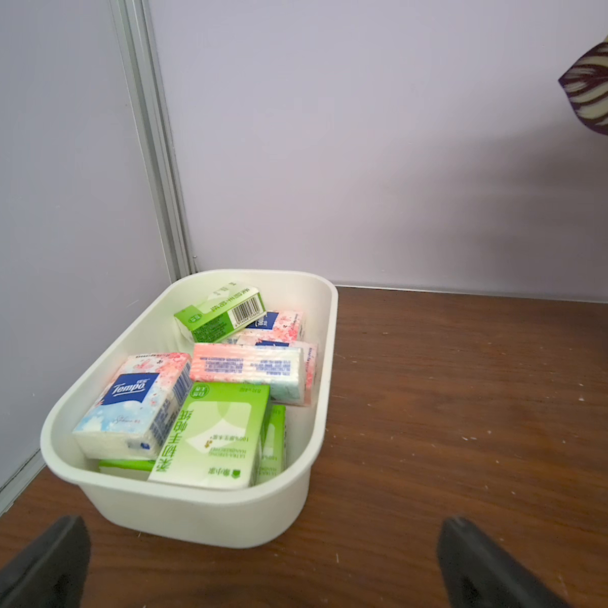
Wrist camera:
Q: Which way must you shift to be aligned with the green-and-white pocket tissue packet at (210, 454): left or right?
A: left
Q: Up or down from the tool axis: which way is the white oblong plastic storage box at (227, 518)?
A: down
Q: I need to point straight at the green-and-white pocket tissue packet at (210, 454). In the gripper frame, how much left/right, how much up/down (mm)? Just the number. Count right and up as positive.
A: -32, -52
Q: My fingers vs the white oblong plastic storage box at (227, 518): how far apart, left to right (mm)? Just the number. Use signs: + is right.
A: -22
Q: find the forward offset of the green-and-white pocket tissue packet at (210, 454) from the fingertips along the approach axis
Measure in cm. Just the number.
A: 7.5
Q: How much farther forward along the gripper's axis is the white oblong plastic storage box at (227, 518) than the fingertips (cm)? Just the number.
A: 5.5
